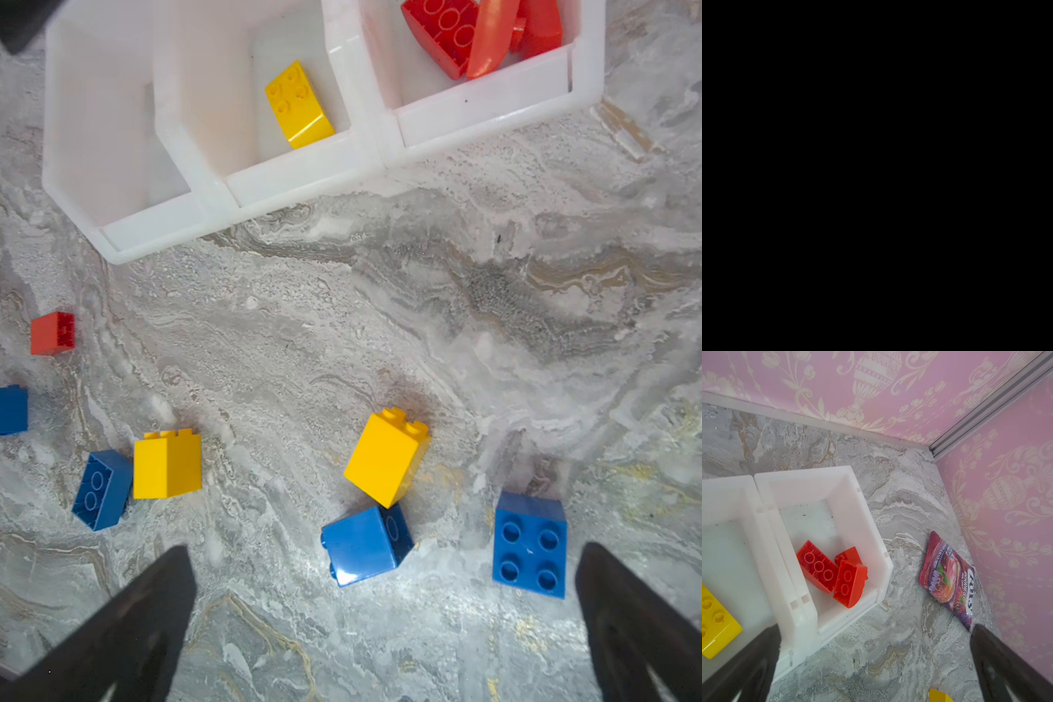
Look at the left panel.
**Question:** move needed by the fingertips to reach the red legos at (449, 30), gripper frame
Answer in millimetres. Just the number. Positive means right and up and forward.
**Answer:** (45, 138, 234)

